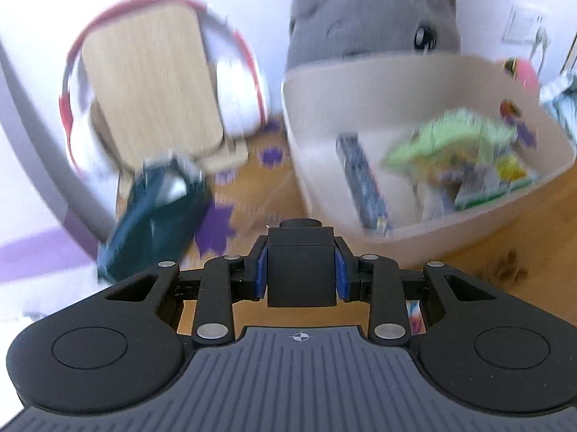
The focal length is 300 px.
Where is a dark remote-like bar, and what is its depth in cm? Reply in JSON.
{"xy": [361, 182], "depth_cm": 33.5}
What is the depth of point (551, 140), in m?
0.268
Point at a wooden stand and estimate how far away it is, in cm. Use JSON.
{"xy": [153, 81], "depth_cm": 28.5}
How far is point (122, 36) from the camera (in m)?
0.235
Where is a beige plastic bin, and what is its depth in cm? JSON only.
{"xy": [443, 230], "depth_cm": 19.6}
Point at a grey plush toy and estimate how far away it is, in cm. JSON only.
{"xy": [375, 16], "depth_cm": 31.1}
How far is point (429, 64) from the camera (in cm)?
33.5
